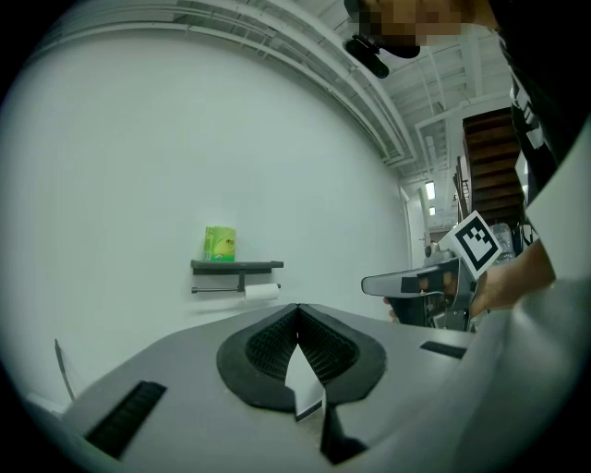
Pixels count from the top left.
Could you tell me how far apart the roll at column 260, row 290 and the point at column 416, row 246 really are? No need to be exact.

357 centimetres.

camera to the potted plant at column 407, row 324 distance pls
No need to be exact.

I don't see any potted plant in this image.

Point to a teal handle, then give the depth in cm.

No teal handle in view, so I can't say.

